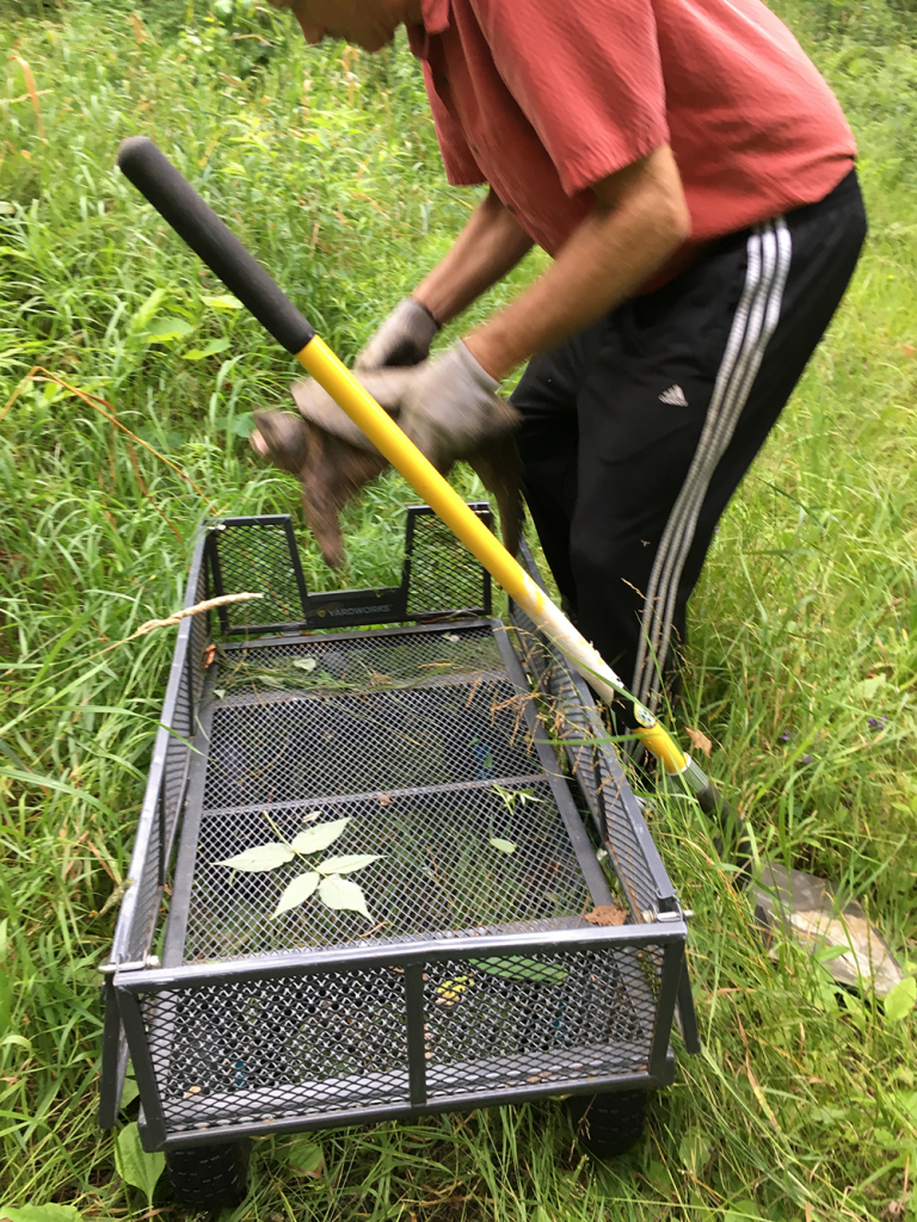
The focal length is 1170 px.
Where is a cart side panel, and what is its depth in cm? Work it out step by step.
Position in the image: (158, 822)
Opposite edges: (104, 1125), (202, 535)
Size in pixels = √((202 - 104)² + (1125 - 535)²) = 598 px
Actual size ≈ 67.6 cm
Distance = focal length · actual size / size in pixels = 1170 · 67.6 / 598 = 132.3 cm
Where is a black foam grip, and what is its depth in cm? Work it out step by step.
Position in the image: (213, 241)
Opposite edges: (124, 141), (306, 344)
Size in pixels = √((306 - 124)² + (344 - 141)²) = 273 px
Actual size ≈ 26.6 cm
Distance = focal length · actual size / size in pixels = 1170 · 26.6 / 273 = 114.0 cm
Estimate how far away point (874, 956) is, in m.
1.513
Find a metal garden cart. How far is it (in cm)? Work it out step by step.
Position in the image: (434, 880)
Opposite edges: (287, 518), (408, 1115)
Size in pixels = √((408 - 287)² + (1115 - 518)²) = 609 px
Actual size ≈ 73.7 cm
Distance = focal length · actual size / size in pixels = 1170 · 73.7 / 609 = 141.6 cm
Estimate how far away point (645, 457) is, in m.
1.356
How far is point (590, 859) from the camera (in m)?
1.467
